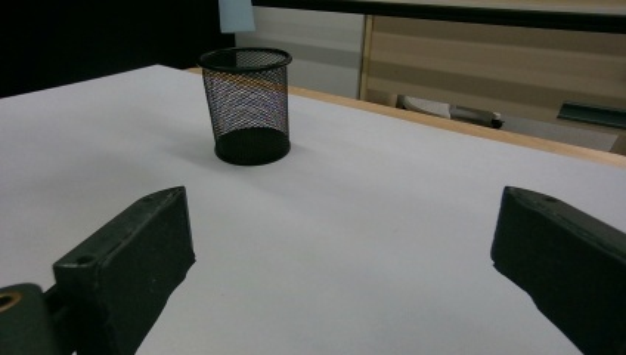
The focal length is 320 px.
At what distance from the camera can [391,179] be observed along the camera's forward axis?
12.13 inches

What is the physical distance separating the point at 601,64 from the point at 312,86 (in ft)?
3.798

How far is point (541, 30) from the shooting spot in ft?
3.593

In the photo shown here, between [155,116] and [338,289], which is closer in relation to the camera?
[338,289]

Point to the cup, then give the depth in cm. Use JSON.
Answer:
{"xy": [247, 104], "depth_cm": 29.4}

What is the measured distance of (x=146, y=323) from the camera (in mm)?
71

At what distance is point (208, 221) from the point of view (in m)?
0.252

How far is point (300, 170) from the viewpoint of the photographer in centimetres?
31.9

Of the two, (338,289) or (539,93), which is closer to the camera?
(338,289)

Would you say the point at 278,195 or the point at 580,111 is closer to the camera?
the point at 278,195

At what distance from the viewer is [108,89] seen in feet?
1.722

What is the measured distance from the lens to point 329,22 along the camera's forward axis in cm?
148.6

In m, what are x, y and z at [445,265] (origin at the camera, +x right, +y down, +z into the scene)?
(0.090, 0.060, 0.217)

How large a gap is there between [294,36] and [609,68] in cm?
125.8

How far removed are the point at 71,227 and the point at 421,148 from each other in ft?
1.112

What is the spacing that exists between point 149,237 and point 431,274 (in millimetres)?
187

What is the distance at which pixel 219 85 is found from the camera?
285mm

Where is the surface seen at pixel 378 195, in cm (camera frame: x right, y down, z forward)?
(5.9, 1.7, 28.6)
